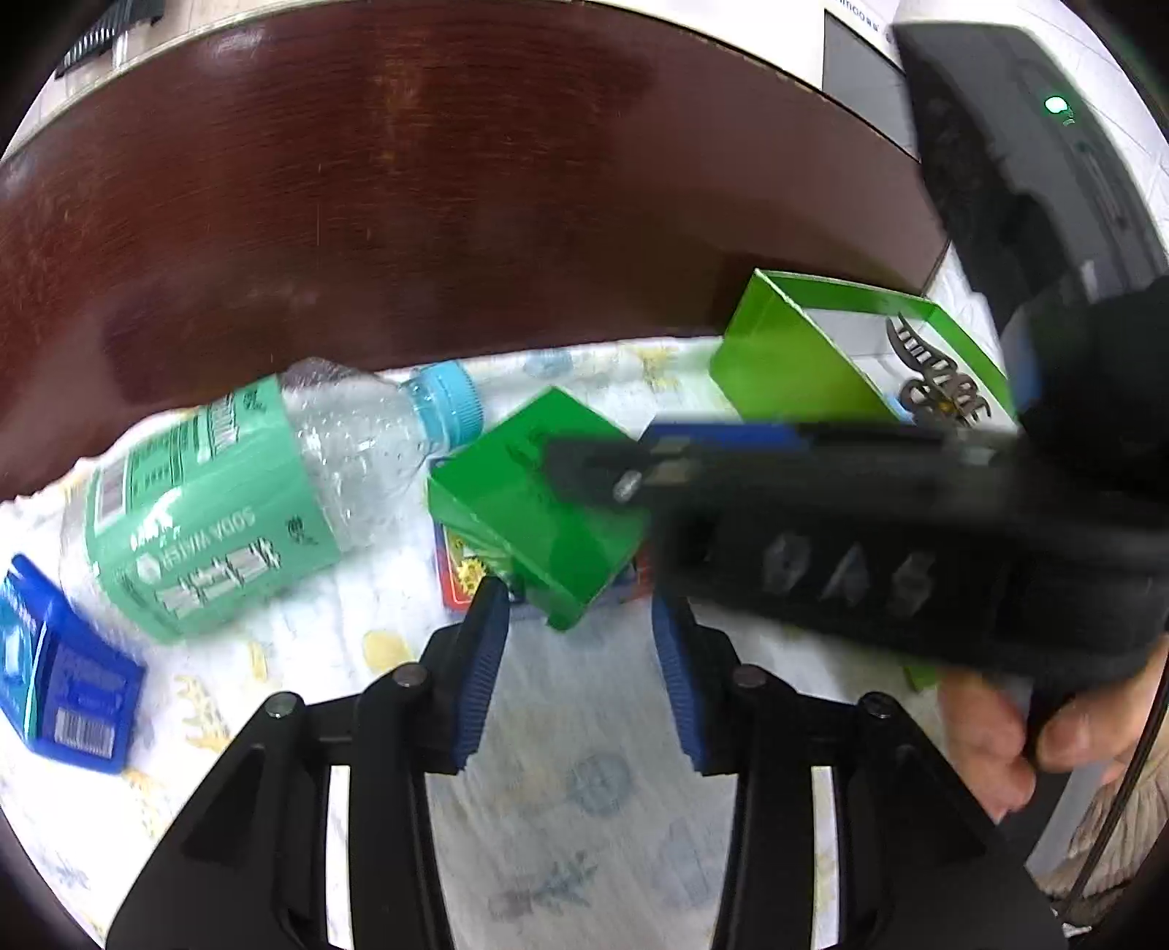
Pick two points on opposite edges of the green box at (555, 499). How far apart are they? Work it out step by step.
Real size: about 5.6 cm
Opposite edges: (484, 434), (625, 564)
Size in the image = sqrt((625 - 484)^2 + (564 - 434)^2) = 192 px
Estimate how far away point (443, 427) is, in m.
0.14
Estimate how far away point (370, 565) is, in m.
0.14
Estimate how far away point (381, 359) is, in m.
0.16
